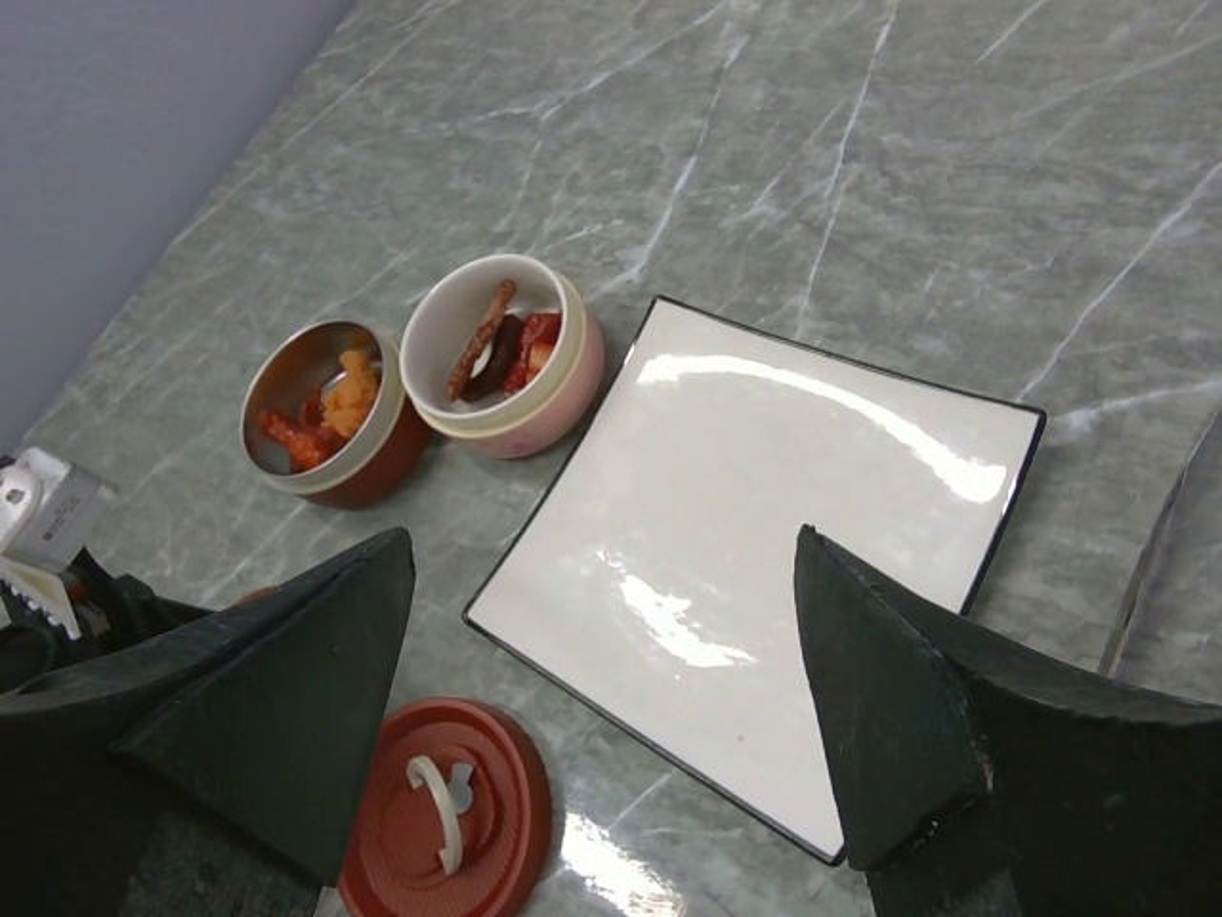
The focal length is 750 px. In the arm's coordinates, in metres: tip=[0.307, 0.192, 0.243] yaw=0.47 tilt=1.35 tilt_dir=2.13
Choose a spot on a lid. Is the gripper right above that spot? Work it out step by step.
Lid: pixel (451, 835)
Spot straight below the gripper: (793, 700)
Offset right in the image: about -0.156 m
Offset up in the image: about -0.055 m
Image right, in the arm's axes = (cos(yaw), sin(yaw)) = (cos(0.47), sin(0.47)) = (0.892, 0.453)
Image up, in the arm's axes = (-sin(yaw), cos(yaw)) = (-0.453, 0.892)
Move = offset right * image right + offset up * image up = -0.156 * (0.892, 0.453) + (-0.055) * (-0.453, 0.892) = (-0.114, -0.120) m
New position = tip + move = (0.307, 0.192) + (-0.114, -0.120) = (0.193, 0.072) m
Length of the move = sqrt((-0.114)^2 + (-0.120)^2) = 0.166 m
Lined up (within 0.02 m)? 0.166 >= 0.02, so no
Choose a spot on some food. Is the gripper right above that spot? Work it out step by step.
Food: pixel (329, 421)
Spot straight below the gripper: (793, 700)
Offset right in the image: about -0.267 m
Offset up in the image: about 0.176 m
Image right, in the arm's axes = (cos(yaw), sin(yaw)) = (cos(0.47), sin(0.47)) = (0.892, 0.453)
Image up, in the arm's axes = (-sin(yaw), cos(yaw)) = (-0.453, 0.892)
Move = offset right * image right + offset up * image up = -0.267 * (0.892, 0.453) + 0.176 * (-0.453, 0.892) = (-0.318, 0.036) m
New position = tip + move = (0.307, 0.192) + (-0.318, 0.036) = (-0.011, 0.228) m
Length of the move = sqrt((-0.318)^2 + 0.036^2) = 0.320 m
Lined up (within 0.02 m)? 0.320 >= 0.02, so no
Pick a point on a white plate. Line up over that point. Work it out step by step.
White plate: pixel (642, 591)
Spot straight below the gripper: (793, 700)
Offset right in the image: about -0.070 m
Offset up in the image: about 0.057 m
Image right, in the arm's axes = (cos(yaw), sin(yaw)) = (cos(0.47), sin(0.47)) = (0.892, 0.453)
Image up, in the arm's axes = (-sin(yaw), cos(yaw)) = (-0.453, 0.892)
Move = offset right * image right + offset up * image up = -0.070 * (0.892, 0.453) + 0.057 * (-0.453, 0.892) = (-0.088, 0.019) m
New position = tip + move = (0.307, 0.192) + (-0.088, 0.019) = (0.219, 0.211) m
Length of the move = sqrt((-0.088)^2 + 0.019^2) = 0.090 m
Lined up before the move (within 0.02 m)? 0.090 >= 0.02, so no
